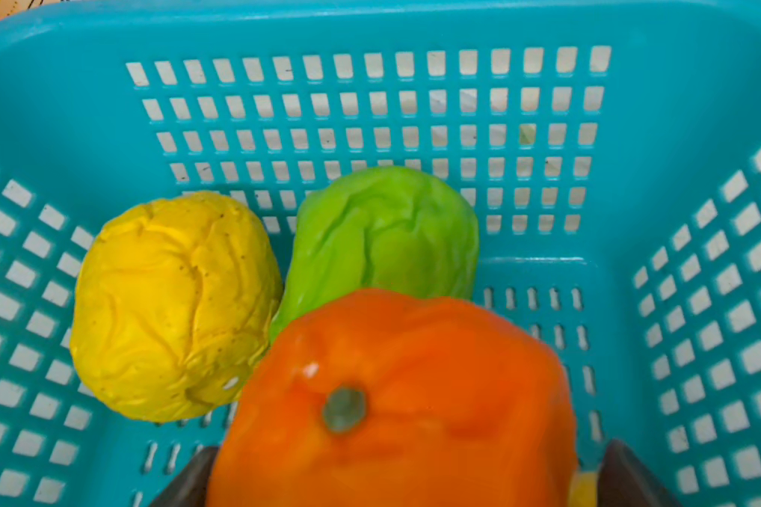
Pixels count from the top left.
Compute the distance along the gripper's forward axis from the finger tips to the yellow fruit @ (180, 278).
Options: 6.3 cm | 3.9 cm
6.3 cm
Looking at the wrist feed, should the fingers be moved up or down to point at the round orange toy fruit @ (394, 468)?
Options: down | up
up
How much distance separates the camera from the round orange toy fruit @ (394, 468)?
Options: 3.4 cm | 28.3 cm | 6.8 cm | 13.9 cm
6.8 cm
